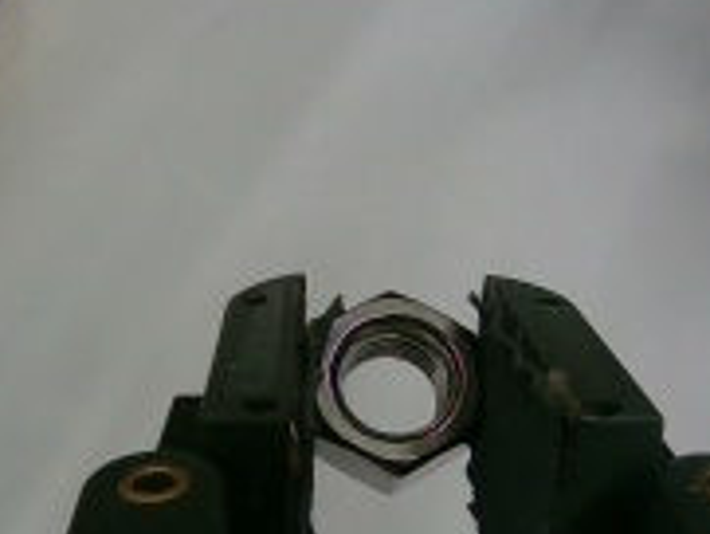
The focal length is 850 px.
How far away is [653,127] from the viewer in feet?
0.920

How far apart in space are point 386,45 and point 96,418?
0.160 meters

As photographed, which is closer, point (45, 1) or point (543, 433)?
point (543, 433)

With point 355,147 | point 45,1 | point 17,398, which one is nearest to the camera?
point 17,398

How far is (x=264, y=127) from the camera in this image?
279 mm

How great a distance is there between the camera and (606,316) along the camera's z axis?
0.799 feet

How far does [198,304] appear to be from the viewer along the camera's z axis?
24.3 cm

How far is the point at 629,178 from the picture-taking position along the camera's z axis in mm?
270

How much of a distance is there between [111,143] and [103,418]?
0.096m

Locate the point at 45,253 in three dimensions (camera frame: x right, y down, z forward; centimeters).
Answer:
(-9.3, -0.4, 25.2)

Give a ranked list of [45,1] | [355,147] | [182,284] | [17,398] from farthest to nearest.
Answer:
1. [45,1]
2. [355,147]
3. [182,284]
4. [17,398]

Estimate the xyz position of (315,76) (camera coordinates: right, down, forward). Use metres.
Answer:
(-0.014, -0.063, 0.291)

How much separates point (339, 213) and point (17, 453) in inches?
4.51

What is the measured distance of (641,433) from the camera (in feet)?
0.242

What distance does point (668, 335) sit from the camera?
9.47 inches

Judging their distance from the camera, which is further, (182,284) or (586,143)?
(586,143)

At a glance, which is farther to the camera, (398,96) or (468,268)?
(398,96)

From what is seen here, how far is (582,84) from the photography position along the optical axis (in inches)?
11.43

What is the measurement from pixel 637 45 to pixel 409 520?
7.24 inches

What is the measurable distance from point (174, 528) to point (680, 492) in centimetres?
4.1

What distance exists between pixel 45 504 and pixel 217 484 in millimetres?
162

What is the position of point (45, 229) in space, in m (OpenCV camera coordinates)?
(-0.095, -0.011, 0.256)

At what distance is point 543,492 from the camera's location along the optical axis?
0.257 feet
